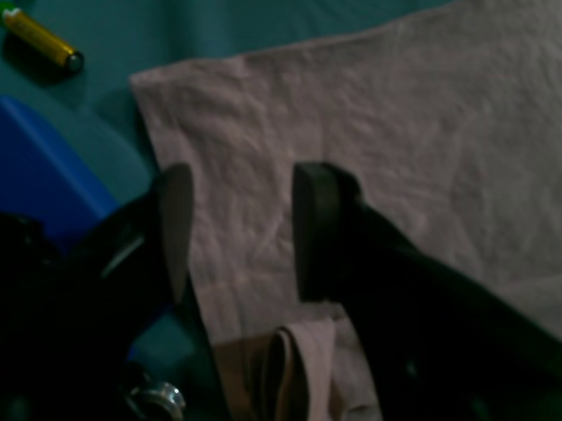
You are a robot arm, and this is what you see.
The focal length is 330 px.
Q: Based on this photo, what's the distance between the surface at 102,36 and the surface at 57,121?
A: approximately 5.6 cm
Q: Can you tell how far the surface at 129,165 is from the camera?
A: approximately 17.3 cm
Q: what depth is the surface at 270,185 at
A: approximately 17.9 cm
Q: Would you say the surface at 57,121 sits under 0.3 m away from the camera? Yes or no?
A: yes
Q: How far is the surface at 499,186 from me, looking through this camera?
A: approximately 18.9 cm
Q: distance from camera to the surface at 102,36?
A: approximately 17.9 cm
